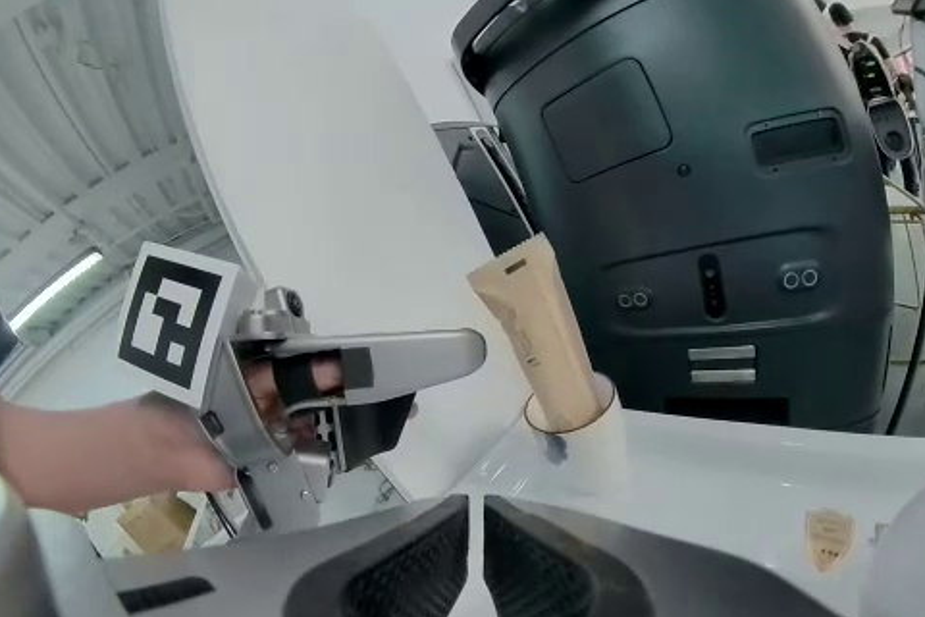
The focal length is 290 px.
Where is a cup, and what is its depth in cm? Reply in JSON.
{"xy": [579, 425], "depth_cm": 20.6}
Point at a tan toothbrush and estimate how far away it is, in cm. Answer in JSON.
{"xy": [540, 336], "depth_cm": 16.4}
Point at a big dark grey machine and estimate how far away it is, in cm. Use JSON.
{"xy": [704, 147], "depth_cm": 24.6}
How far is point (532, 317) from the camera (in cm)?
15.8
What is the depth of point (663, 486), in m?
0.205
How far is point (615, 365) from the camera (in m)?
0.505
